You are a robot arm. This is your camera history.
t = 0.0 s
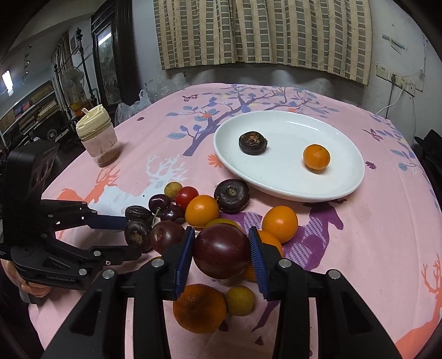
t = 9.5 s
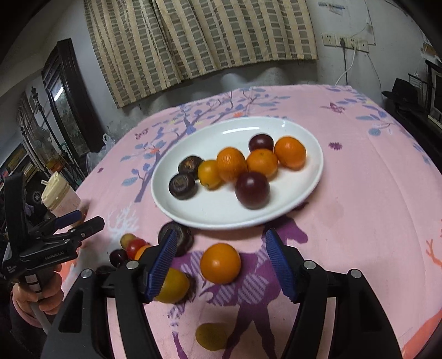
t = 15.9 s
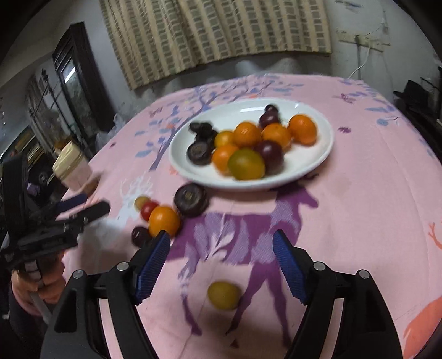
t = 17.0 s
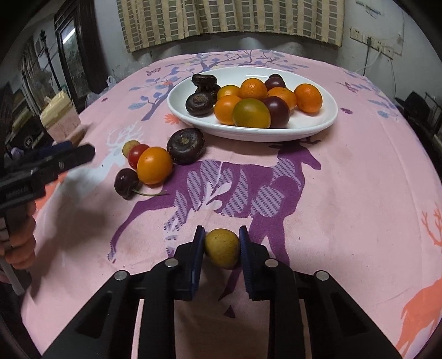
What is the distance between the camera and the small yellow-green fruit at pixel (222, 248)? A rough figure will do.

4 in

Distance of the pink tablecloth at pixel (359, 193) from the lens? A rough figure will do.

5 in

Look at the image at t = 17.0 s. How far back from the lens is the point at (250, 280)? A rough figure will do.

3 in

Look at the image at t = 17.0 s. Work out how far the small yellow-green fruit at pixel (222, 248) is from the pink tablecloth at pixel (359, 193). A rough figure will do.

6 in

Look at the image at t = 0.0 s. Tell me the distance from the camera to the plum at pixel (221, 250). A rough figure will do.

4 in

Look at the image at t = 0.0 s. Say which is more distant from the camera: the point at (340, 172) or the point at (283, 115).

the point at (283, 115)

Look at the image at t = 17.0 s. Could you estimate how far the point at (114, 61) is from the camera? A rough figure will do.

38 in

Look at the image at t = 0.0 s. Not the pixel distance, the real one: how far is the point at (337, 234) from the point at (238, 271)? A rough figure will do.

5 in

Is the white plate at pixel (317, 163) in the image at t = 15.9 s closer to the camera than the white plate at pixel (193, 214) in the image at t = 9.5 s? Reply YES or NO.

YES

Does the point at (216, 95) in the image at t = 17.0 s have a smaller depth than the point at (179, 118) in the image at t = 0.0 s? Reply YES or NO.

YES

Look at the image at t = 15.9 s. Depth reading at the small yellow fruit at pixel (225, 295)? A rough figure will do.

4 in

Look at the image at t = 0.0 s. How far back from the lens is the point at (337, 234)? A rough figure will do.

6 in

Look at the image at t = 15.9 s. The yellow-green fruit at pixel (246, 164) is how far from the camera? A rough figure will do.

7 in

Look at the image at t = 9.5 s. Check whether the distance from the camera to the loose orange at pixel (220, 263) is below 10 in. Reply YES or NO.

YES

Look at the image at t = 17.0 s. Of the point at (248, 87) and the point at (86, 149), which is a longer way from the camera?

the point at (248, 87)

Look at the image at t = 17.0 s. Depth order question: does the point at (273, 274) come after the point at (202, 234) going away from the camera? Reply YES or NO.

NO

